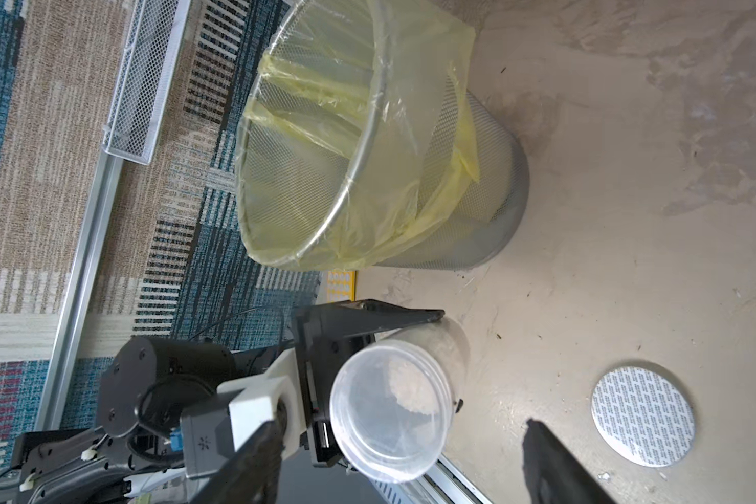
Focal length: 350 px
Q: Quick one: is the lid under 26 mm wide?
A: no
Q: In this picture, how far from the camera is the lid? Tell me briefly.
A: Maybe 154 mm.
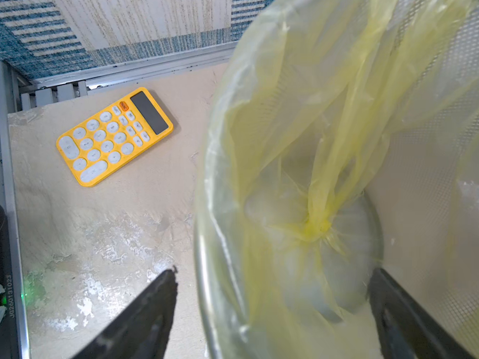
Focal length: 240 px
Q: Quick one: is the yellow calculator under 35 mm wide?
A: no
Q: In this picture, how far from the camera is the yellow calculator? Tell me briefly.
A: Maybe 346 mm.
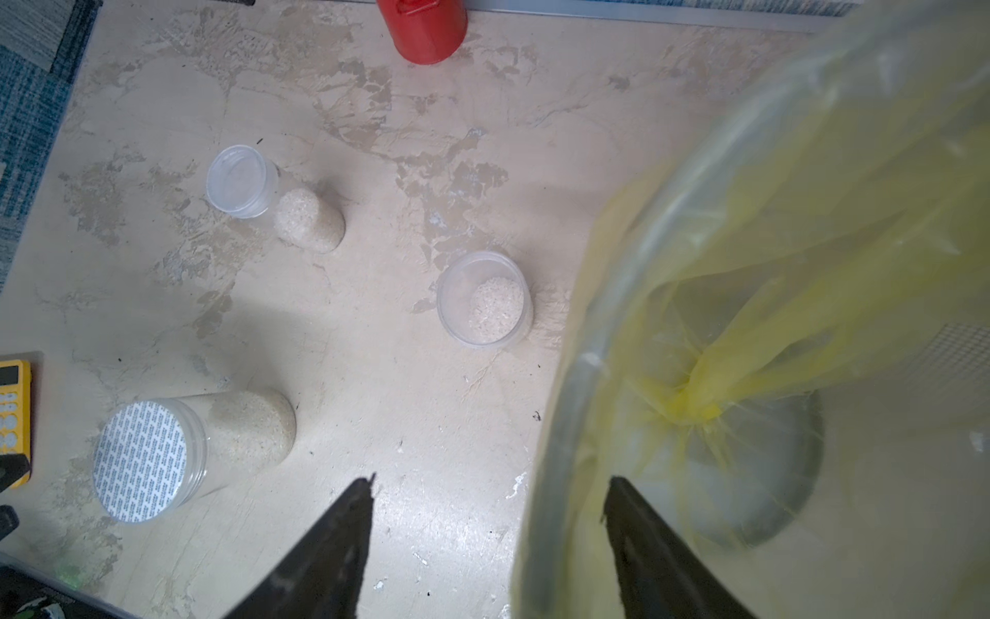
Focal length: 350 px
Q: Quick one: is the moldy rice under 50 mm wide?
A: yes
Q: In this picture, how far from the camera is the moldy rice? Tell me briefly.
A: Maybe 245 mm.
